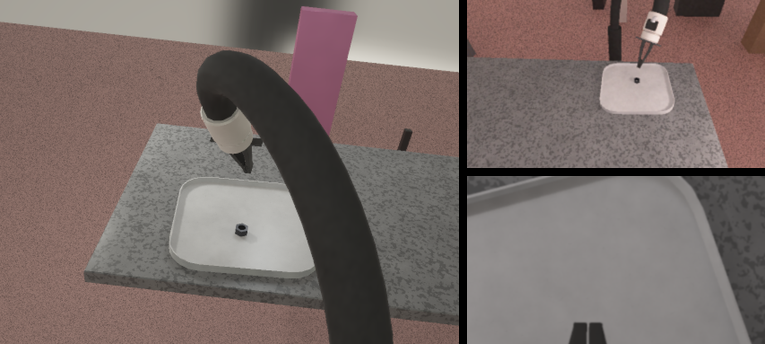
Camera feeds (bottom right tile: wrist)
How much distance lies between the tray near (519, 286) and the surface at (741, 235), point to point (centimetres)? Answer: Roughly 21.8 cm in a straight line.
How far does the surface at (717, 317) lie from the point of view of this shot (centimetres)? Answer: That's 33.5 cm.
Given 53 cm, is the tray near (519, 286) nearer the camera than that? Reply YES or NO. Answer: YES
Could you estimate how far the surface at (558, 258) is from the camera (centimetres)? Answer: Estimated at 30.5 cm.
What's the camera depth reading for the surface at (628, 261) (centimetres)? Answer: 32.1 cm.
